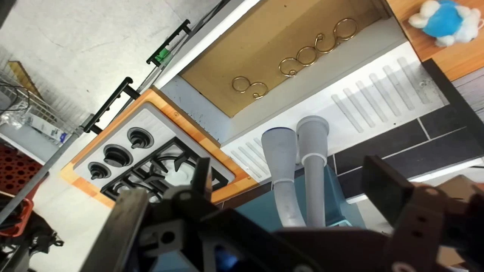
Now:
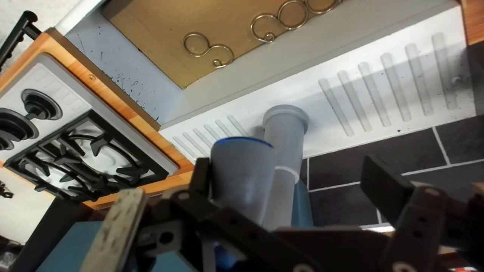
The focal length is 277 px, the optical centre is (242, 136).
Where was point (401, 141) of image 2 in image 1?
[397, 130]
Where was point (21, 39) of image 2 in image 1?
[119, 96]
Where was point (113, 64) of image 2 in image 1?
[186, 104]
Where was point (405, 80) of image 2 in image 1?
[388, 88]
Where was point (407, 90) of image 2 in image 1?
[392, 95]
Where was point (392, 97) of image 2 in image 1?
[383, 101]
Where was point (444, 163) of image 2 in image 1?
[427, 139]
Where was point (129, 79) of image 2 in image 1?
[197, 113]
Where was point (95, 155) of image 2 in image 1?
[176, 170]
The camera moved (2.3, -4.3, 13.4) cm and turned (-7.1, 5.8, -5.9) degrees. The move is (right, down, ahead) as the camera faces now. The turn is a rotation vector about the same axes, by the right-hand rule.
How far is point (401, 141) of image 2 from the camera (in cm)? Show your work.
Same point in image 1: (397, 130)
Lens distortion: small
Corrected for the turn = (397, 130) rotated by (7.1, -5.8, 5.9) degrees = (364, 111)
Parallax in x = 364 - 401 = -37 px
Pixels from centre = 364 - 242 = 122 px
Depth = (focal length * move right - pixels from centre * move ahead) / parallax = (277 * 2.3 - 122 * 13.4) / (-37) = (637.1 - 1634.8) / (-37) = -997.7 / (-37) = 27.0 cm
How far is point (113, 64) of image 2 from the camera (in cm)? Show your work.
Same point in image 1: (186, 104)
Lens distortion: small
Corrected for the turn = (186, 104) rotated by (7.1, -5.8, 5.9) degrees = (160, 60)
Parallax in x = 160 - 113 = 47 px
Pixels from centre = 160 - 242 = -82 px
Depth = (focal length * move right - pixels from centre * move ahead) / parallax = (277 * 2.3 - (-82) * 13.4) / 47 = (637.1 - (-1098.8)) / 47 = 1735.9 / 47 = 36.9 cm
